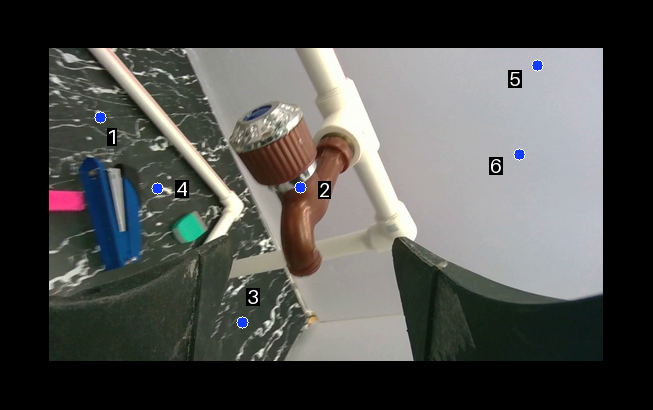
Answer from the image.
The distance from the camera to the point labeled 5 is forty-six centimetres.
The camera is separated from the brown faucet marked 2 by fifteen centimetres.
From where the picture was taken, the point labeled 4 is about forty-eight centimetres away.
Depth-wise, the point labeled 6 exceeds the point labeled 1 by ten centimetres.
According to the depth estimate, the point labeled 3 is fifty-seven centimetres from the camera.
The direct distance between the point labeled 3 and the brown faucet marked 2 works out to fifty-one centimetres.
